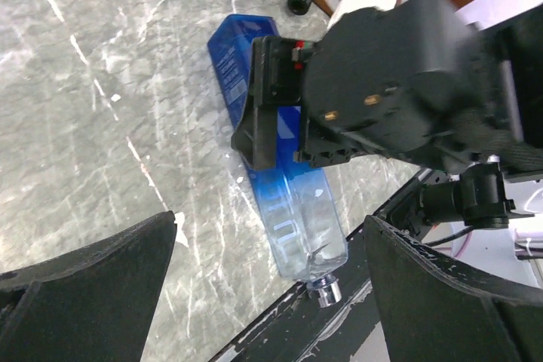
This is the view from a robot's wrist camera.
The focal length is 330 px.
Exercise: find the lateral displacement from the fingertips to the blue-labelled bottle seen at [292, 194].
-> right: 1.6cm
